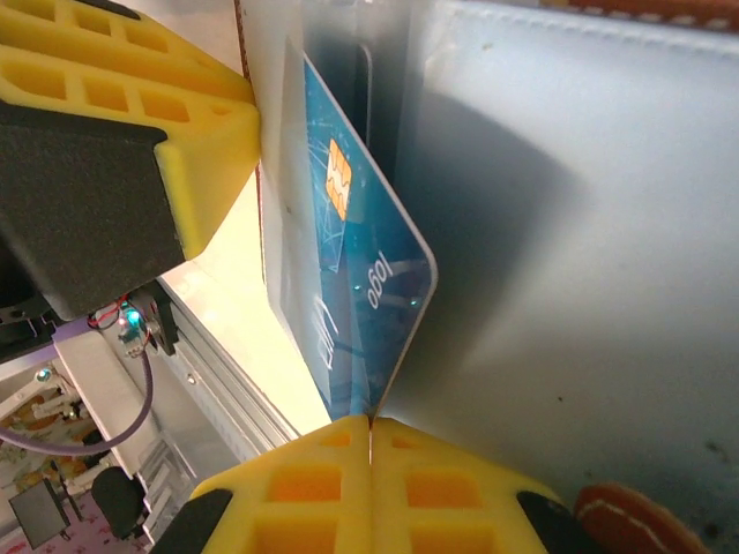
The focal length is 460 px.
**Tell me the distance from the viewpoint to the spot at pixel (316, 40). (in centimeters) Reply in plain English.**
That's 10.4cm.

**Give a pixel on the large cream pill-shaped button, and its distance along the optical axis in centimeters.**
I can't find the large cream pill-shaped button in this picture.

